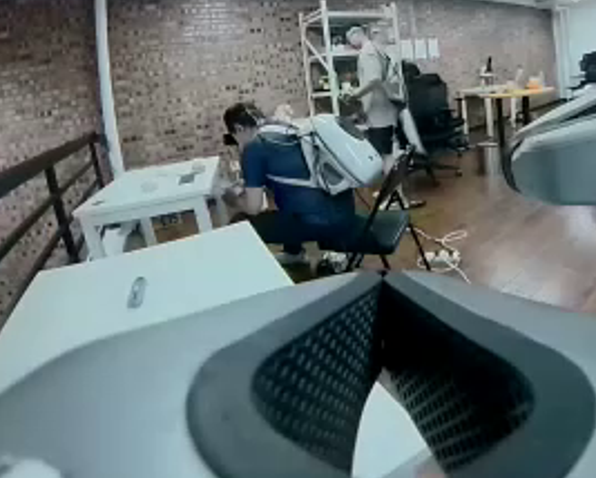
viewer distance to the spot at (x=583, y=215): 1.92 metres.
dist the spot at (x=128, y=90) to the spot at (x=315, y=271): 2.52 metres.
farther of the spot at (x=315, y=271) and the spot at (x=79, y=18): The spot at (x=79, y=18).
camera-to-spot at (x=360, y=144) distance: 1.44 metres.
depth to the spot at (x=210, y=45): 3.13 metres.
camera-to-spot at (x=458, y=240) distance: 2.11 metres.
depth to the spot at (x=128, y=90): 3.04 metres.
